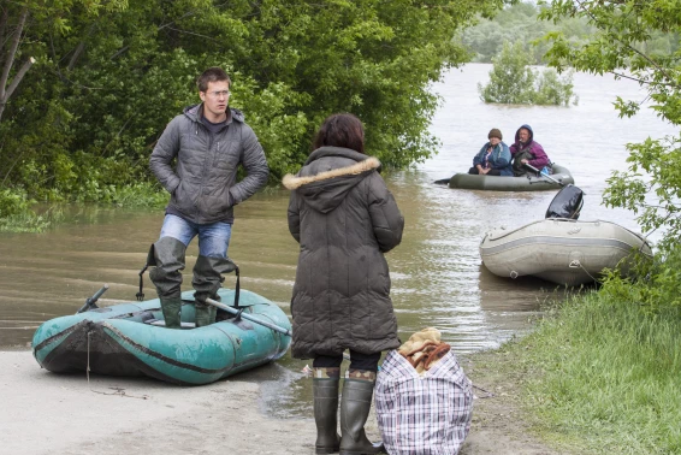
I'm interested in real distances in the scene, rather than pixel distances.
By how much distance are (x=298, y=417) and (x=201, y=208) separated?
5.46 feet

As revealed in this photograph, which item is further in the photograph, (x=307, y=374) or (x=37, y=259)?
(x=37, y=259)

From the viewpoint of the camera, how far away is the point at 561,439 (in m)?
6.25

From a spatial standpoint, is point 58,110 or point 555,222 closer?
point 555,222

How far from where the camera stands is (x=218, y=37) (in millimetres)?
20917

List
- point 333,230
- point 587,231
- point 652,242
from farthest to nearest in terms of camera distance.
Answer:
point 652,242, point 587,231, point 333,230

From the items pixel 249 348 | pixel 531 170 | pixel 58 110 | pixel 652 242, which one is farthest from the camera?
pixel 531 170

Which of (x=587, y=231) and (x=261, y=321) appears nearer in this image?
(x=261, y=321)

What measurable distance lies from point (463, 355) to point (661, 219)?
2.12m

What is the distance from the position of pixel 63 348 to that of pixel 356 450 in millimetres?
2168

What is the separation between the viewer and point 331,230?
19.7ft

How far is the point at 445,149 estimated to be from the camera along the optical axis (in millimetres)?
36682

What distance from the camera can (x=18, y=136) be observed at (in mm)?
18317

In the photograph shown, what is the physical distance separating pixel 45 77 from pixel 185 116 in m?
11.4

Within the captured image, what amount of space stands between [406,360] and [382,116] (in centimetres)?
1922

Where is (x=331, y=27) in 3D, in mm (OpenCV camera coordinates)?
(-170, -3779, 22120)

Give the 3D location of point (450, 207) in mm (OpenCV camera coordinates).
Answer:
(1924, -347, 20516)

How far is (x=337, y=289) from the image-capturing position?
5.95 meters

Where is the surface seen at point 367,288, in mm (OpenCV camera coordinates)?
(137, 308, 5951)

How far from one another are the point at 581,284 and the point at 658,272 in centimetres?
253

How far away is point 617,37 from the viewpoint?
962 centimetres

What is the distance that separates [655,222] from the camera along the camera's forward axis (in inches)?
381

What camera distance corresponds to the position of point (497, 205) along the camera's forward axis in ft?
69.1
